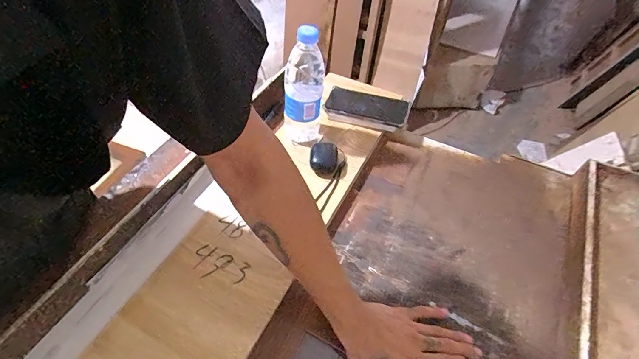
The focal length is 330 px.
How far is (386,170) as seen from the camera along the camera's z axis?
2.061ft

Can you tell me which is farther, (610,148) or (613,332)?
(610,148)

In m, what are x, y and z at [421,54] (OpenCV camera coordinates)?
(0.412, -0.505, 1.352)

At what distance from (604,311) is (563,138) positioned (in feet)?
4.755

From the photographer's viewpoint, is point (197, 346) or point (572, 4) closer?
point (197, 346)

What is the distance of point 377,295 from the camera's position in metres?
0.482

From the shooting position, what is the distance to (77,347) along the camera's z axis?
0.430 metres

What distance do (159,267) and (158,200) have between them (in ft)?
0.362

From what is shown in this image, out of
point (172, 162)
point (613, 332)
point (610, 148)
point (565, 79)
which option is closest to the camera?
point (613, 332)

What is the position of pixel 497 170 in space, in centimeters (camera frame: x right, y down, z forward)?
(32.6, -1.7, 61.3)

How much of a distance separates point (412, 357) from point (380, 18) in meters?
1.328

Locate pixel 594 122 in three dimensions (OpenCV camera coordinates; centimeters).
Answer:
(126.0, -26.0, 153.4)

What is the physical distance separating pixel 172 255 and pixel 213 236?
0.064 meters

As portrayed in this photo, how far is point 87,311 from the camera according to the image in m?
0.448

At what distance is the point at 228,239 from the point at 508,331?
413mm

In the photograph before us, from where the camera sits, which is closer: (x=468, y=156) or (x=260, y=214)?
(x=260, y=214)

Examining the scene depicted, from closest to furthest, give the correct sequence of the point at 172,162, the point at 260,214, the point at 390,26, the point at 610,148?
the point at 260,214
the point at 172,162
the point at 610,148
the point at 390,26

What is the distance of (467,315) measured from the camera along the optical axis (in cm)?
46.4

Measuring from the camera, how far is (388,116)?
64.8cm

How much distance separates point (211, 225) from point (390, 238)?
28.7 centimetres

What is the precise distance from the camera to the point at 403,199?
1.927 ft

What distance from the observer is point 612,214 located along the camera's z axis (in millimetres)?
521

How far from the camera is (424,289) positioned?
1.601 ft
